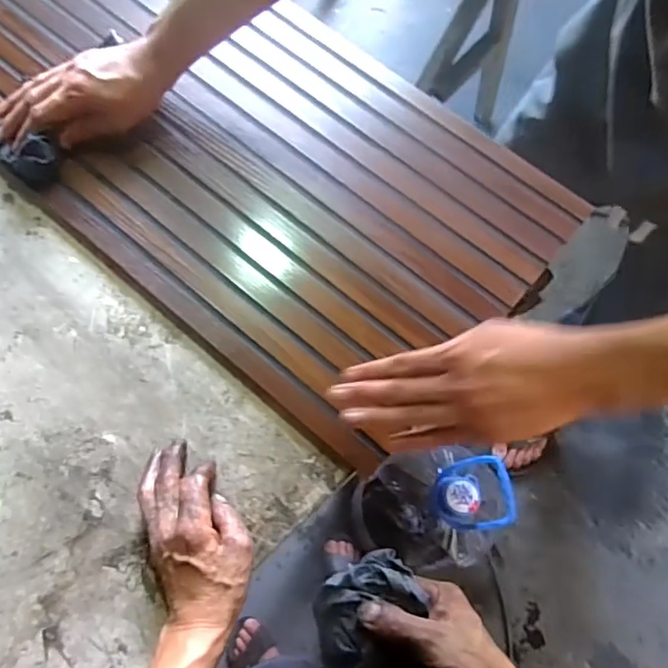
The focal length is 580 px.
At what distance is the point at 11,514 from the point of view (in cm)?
46.7

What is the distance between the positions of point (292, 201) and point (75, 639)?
1.495 ft

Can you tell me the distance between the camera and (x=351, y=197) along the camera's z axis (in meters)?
0.617

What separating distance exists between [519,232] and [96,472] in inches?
18.68

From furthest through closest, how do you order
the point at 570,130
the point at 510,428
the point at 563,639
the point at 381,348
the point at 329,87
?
the point at 563,639 → the point at 570,130 → the point at 329,87 → the point at 381,348 → the point at 510,428

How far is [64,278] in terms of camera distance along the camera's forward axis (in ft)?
1.819

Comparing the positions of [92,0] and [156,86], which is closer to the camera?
[156,86]

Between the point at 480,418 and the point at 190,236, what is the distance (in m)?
0.328

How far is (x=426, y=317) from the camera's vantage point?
0.587m

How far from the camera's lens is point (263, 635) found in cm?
112.4

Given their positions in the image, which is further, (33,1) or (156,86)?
(33,1)

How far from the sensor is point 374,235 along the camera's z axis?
2.004ft

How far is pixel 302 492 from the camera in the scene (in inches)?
20.09

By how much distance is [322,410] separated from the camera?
522mm

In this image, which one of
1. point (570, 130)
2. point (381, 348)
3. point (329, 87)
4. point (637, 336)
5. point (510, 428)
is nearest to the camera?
point (637, 336)

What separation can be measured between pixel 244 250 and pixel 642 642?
1215 millimetres

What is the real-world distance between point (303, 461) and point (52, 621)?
253 millimetres

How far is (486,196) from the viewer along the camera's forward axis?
2.069ft

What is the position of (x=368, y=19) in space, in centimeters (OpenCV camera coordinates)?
(8.6, -90.5, 178.4)

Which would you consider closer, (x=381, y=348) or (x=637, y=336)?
(x=637, y=336)

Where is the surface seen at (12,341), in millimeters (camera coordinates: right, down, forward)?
(-309, 8, 523)

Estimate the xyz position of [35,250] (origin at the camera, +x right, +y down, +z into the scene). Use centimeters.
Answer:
(-30.4, -8.4, 56.5)

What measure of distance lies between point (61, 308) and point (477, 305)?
409 mm
